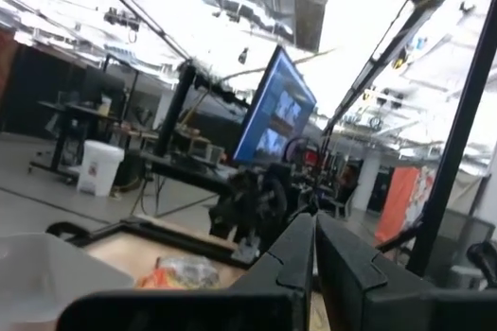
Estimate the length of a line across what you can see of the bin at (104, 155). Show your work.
Real size ≈ 45.4 cm
Opposite edges: (82, 164), (115, 174)
Apparent size = √((115 - 82)² + (174 - 164)²) = 34 px
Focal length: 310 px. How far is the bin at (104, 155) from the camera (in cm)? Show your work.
Depth = focal length · real size / apparent size = 310 · 45.4 / 34 = 413.9 cm
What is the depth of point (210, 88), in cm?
134.7
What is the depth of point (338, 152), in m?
5.05
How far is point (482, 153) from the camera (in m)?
4.00
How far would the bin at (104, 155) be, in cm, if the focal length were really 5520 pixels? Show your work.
Depth = focal length · real size / apparent size = 5520 · 45.4 / 34 = 7370.8 cm
